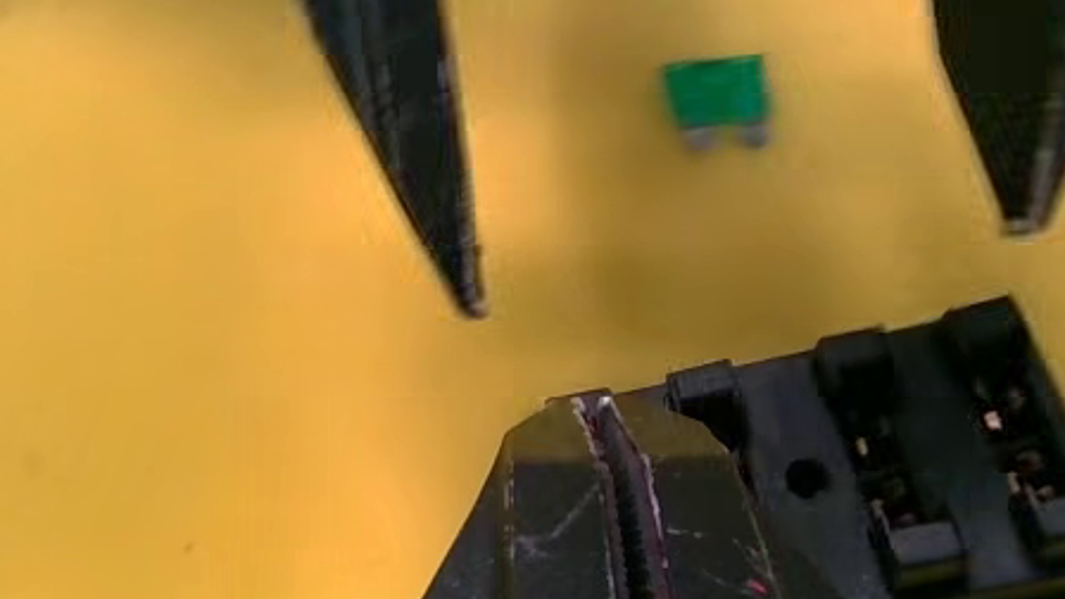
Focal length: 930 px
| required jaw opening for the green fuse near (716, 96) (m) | 0.017 |
